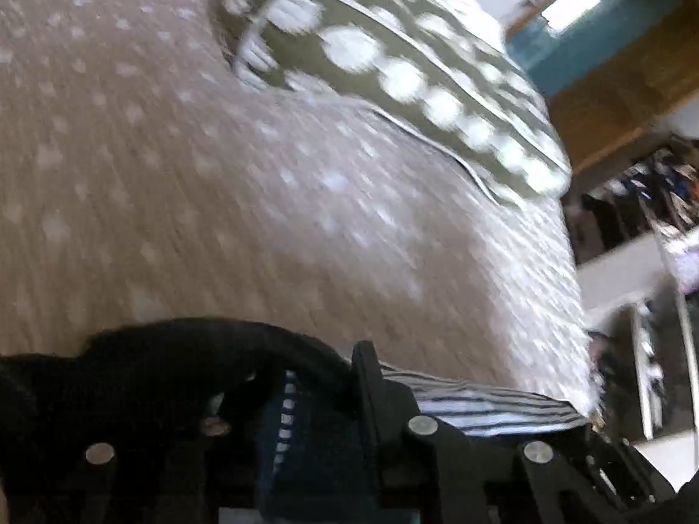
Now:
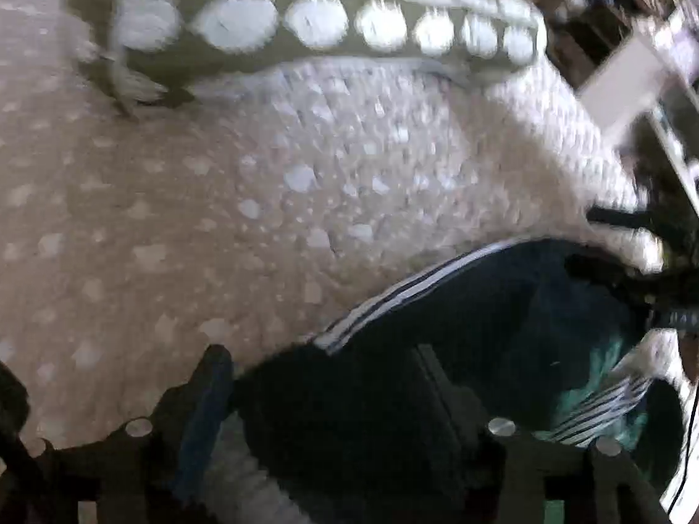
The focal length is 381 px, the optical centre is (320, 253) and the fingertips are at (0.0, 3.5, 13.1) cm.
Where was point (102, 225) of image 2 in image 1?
[179, 125]
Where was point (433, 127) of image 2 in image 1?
[443, 203]
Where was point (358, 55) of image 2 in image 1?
[414, 124]
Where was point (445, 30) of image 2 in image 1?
[484, 131]
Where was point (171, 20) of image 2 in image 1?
[310, 19]
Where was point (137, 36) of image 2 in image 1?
[281, 16]
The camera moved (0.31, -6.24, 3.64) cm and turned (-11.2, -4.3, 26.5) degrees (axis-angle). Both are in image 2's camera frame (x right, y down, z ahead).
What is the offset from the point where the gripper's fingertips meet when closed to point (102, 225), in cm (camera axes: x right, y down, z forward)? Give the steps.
Match in image 1: (179, 125)
Lens distortion: significant, but it mostly cancels in the depth
Corrected for the turn = (179, 125) rotated by (11.2, 4.3, -26.5) degrees = (141, 120)
Parallax in y = 120 - 225 = -105 px
Pixels from centre = 120 - 253 = -133 px
Depth = (focal length * move down - pixels from centre * move ahead) / parallax = (381 * (-6.24) - (-133) * 3.64) / (-105) = (-2377.44 - (-484.12)) / (-105) = -1893.32 / (-105) = 18.0 cm
Right of the camera: about -11.7 cm
Down from the camera: about -1.5 cm
Offset = (right, down, depth) - fingertips = (-11.7, -1.5, 18.0) - (0.0, 3.5, 13.1) = (-11.7, -5.0, 4.9) cm
Would the fingertips close on that exact spot? no
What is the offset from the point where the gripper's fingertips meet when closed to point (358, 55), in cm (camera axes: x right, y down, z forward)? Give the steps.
Match in image 1: (414, 124)
Lens distortion: too large to triangulate
Estimated depth: about 23.8 cm
Right of the camera: about 2.6 cm
Down from the camera: about -13.7 cm
Offset = (right, down, depth) - fingertips = (2.6, -13.7, 23.8) - (0.0, 3.5, 13.1) = (2.6, -17.2, 10.7) cm
Would the fingertips close on that exact spot? no
